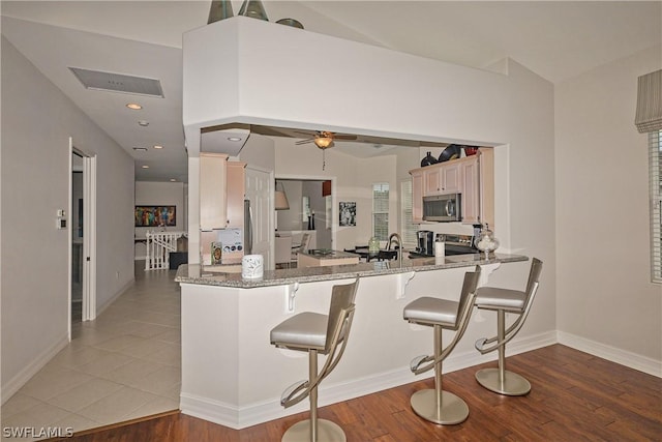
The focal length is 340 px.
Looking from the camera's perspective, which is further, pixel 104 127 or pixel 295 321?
pixel 104 127

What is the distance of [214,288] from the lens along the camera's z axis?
2385 mm

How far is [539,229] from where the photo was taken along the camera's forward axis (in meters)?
3.67

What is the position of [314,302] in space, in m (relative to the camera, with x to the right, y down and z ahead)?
(-0.12, 0.61, 2.55)

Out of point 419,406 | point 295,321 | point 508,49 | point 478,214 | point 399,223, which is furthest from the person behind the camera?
point 399,223

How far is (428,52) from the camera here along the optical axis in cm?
364

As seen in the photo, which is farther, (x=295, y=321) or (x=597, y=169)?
(x=597, y=169)

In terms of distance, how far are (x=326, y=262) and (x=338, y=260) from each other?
6.7 inches

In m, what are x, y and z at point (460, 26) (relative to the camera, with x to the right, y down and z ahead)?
(1.21, -1.81, 3.20)

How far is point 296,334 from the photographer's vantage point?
6.35ft

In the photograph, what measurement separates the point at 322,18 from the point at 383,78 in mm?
1136

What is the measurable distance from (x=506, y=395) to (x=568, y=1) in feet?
10.4

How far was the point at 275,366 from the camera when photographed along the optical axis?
244 centimetres

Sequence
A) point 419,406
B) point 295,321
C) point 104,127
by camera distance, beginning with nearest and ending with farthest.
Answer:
point 295,321
point 419,406
point 104,127

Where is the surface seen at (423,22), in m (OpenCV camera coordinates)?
(0.87, -1.87, 3.24)

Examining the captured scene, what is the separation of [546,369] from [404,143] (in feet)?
12.7

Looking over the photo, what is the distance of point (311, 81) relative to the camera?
2514mm

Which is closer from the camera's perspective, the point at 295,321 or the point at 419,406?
the point at 295,321

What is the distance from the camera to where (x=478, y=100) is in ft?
10.7

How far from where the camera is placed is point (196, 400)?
243 cm

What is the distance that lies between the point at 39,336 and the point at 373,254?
3.54 m

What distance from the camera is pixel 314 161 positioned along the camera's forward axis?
24.5 feet

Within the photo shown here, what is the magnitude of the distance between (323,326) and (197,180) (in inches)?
110
